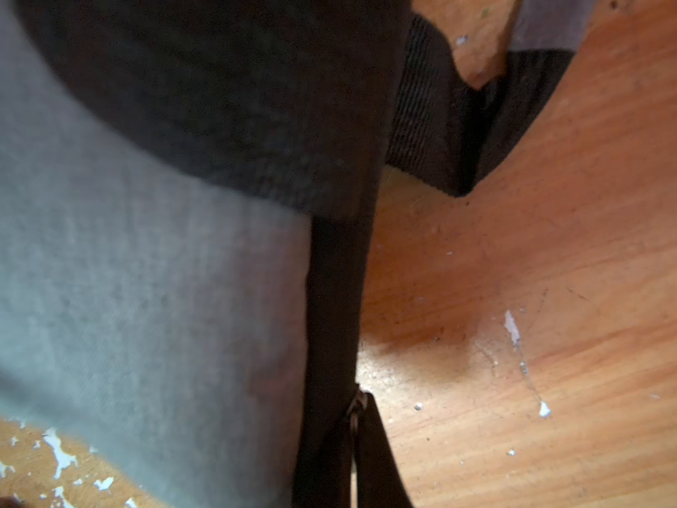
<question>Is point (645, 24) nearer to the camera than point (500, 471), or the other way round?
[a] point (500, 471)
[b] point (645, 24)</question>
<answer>[b] point (645, 24)</answer>
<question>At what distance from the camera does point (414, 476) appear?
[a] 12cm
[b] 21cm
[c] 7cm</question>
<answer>[a] 12cm</answer>
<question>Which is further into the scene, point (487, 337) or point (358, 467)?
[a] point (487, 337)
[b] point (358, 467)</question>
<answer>[a] point (487, 337)</answer>
